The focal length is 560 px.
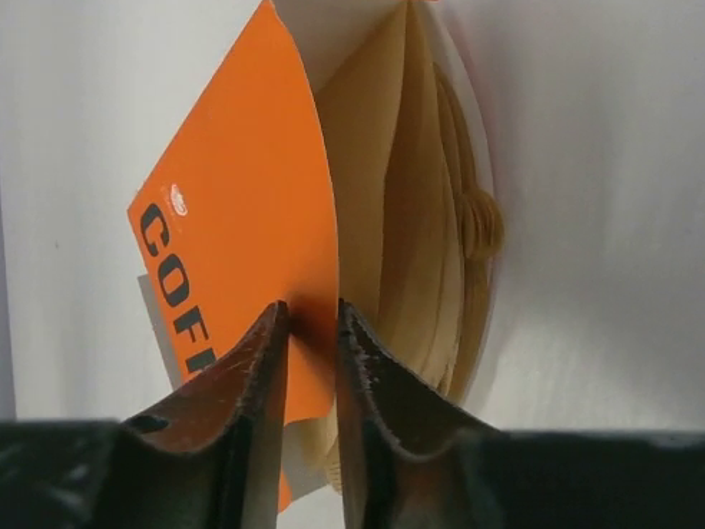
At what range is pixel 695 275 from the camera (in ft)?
0.400

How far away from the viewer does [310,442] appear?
0.144 m

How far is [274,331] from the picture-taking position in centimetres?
11.7

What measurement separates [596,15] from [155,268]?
15.4cm

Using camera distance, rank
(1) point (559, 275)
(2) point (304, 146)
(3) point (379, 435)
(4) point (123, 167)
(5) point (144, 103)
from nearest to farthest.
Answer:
(3) point (379, 435) < (2) point (304, 146) < (1) point (559, 275) < (5) point (144, 103) < (4) point (123, 167)

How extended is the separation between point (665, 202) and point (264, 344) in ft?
0.299

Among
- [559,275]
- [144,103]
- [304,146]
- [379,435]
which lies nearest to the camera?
[379,435]

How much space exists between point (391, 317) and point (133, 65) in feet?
0.798

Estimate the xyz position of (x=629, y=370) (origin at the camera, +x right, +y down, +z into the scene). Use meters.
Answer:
(0.065, 0.025, 0.136)

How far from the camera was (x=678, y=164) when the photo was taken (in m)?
0.120

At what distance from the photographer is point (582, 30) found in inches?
5.09

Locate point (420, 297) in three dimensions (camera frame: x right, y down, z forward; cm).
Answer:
(1.6, 0.8, 13.9)

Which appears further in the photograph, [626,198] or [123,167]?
[123,167]

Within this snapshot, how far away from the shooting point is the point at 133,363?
36.9cm

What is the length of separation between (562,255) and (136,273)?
27.2 cm

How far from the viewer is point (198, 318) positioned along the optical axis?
0.176 m

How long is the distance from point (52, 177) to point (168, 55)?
0.231 m

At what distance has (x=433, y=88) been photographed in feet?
0.433

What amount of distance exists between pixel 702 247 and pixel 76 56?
0.381 meters

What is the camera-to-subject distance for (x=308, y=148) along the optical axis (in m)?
0.118

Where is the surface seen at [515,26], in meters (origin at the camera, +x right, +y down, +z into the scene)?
(0.041, -0.060, 0.141)

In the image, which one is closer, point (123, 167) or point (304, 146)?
point (304, 146)
